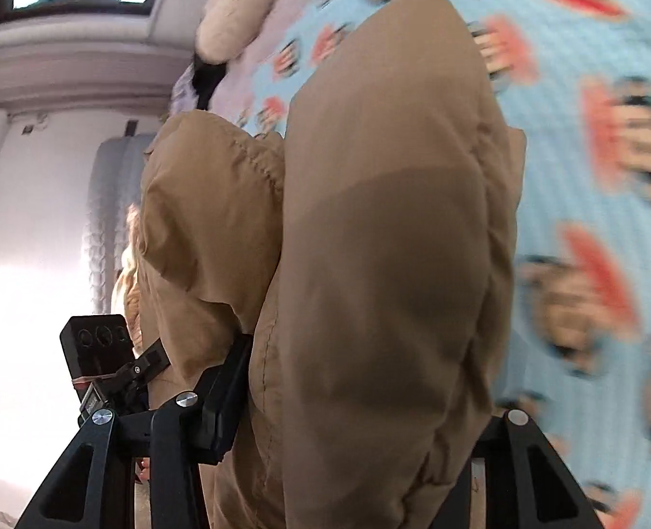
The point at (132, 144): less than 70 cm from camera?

no

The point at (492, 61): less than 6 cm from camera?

no

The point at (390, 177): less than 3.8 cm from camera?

no

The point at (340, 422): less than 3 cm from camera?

no

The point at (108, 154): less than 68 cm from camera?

no

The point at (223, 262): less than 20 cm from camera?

yes

